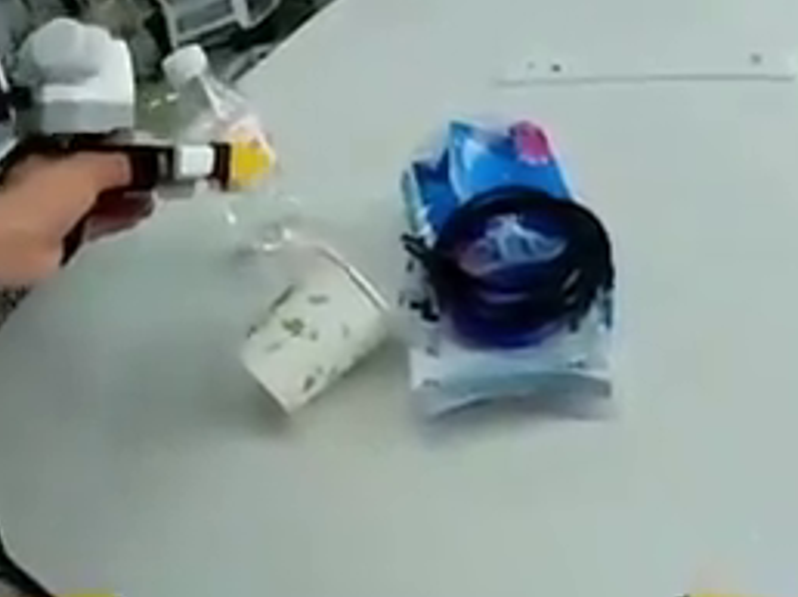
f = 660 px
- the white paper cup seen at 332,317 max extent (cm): 8.2
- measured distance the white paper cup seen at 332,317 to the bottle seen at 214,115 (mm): 210
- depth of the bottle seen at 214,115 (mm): 467
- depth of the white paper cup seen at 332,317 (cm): 35.9
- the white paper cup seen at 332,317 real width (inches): 2.2
